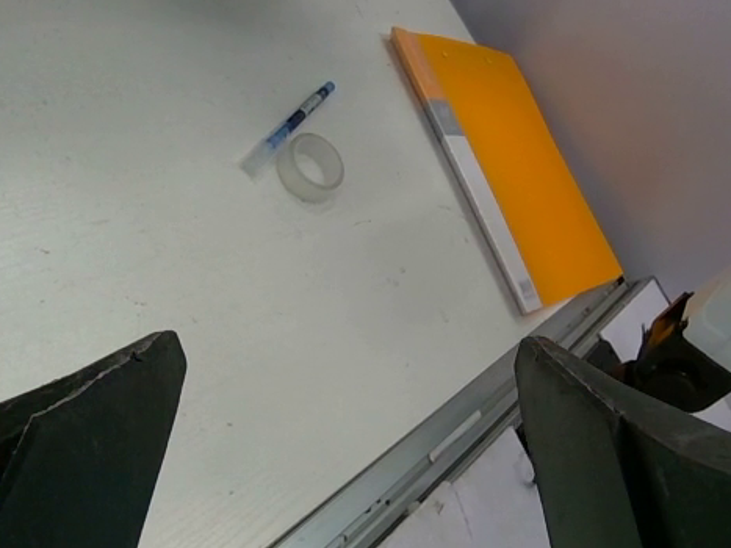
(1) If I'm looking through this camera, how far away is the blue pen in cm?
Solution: Approximately 48.2 cm.
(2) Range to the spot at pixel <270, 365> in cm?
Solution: Approximately 39.0 cm.
